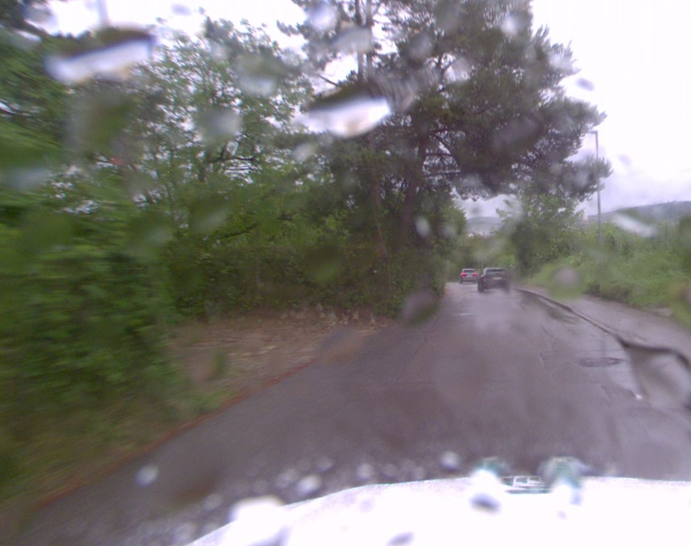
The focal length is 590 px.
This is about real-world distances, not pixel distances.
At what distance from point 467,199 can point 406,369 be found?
1430 cm

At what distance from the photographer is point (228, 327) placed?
15.3 meters

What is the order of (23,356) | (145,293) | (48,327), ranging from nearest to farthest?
1. (23,356)
2. (48,327)
3. (145,293)

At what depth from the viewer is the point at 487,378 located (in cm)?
731

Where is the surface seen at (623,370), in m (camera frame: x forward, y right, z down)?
(7.08, 3.63, 1.29)

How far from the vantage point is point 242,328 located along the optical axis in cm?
1513

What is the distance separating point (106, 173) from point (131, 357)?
6.38 feet

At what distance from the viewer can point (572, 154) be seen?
16.6 m

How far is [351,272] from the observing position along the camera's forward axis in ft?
52.1

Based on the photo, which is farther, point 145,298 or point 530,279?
point 530,279

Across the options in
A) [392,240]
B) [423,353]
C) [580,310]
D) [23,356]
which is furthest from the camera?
[392,240]

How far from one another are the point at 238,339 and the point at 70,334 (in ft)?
27.3

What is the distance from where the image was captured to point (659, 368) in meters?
6.77

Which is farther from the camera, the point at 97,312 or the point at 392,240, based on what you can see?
the point at 392,240

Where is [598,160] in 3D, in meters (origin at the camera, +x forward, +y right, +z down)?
(17.06, 7.94, -3.53)

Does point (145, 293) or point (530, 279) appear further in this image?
point (530, 279)

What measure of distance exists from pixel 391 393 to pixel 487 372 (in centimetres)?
163

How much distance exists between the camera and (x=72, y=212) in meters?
6.69

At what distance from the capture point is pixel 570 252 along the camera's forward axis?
38833 millimetres

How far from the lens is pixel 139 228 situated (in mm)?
6439

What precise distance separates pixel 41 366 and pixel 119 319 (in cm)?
83

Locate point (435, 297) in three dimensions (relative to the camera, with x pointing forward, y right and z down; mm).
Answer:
(27502, 4363, 1138)

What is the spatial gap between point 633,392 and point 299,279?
1094 cm
